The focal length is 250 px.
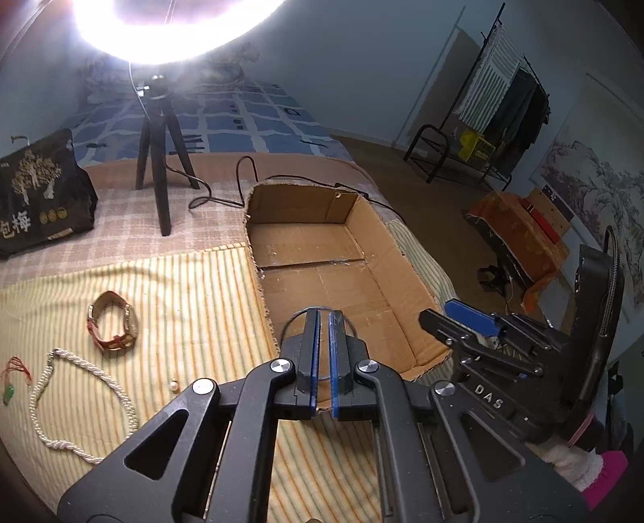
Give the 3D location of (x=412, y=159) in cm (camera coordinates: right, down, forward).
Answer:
(72.4, -75.5, 180.2)

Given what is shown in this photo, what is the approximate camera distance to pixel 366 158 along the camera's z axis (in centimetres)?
160.2

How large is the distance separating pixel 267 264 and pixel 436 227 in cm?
120.6

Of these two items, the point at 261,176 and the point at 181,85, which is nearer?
the point at 261,176

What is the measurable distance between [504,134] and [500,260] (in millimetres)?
1394

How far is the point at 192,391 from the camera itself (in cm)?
5.7

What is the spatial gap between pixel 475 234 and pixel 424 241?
1.877 ft

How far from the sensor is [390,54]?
130.7cm

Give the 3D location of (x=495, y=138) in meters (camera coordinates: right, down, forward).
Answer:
(1.562, -1.037, 1.657)

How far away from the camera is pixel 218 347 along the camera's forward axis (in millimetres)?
211

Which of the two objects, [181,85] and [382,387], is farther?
[181,85]

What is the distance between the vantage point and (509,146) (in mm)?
1692

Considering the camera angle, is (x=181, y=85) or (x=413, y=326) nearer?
(x=413, y=326)

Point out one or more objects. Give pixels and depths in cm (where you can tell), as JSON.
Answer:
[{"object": "pearl necklace", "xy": [81, 402]}, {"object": "watch", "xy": [113, 326]}, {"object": "loose pearl", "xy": [174, 386], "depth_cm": 16.8}]

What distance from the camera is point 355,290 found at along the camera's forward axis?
310 millimetres

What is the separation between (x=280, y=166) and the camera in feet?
1.558

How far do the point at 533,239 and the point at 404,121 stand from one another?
4.589 ft

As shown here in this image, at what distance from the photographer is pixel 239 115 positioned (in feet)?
2.209
